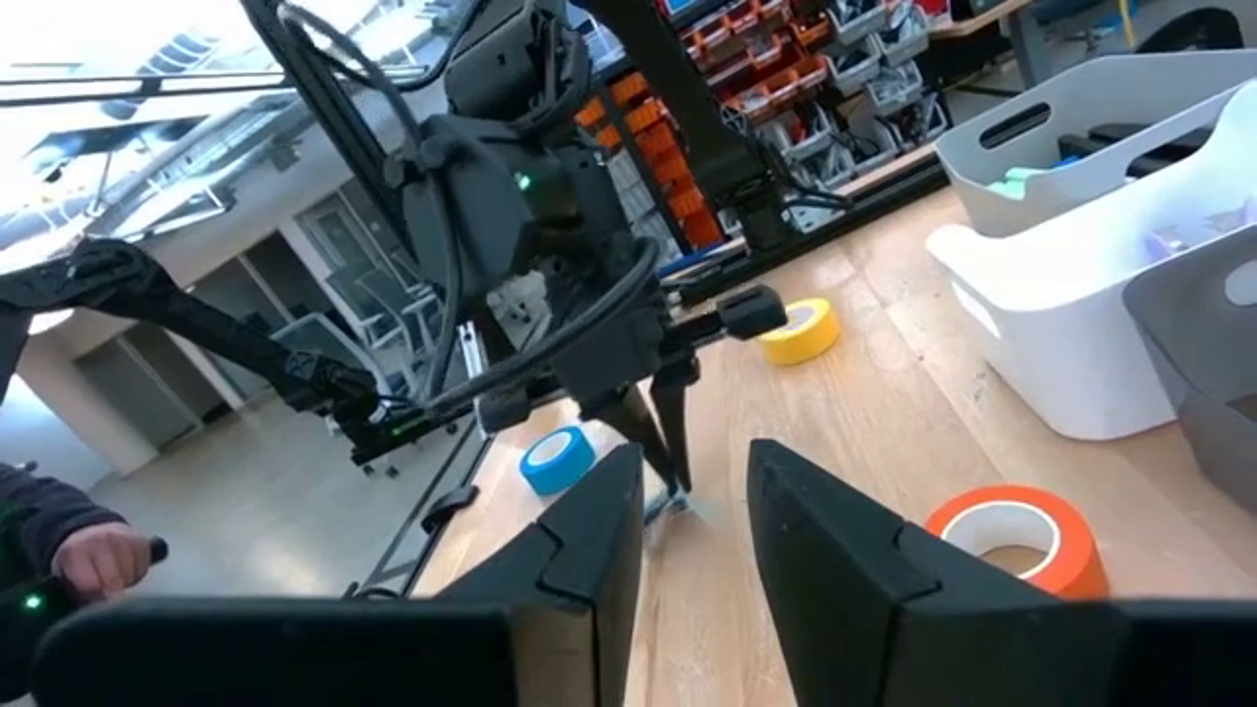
[INFO] farther from viewpoint the orange tape vs the yellow roll: The yellow roll
[INFO] the yellow roll width (real): 6.0 centimetres
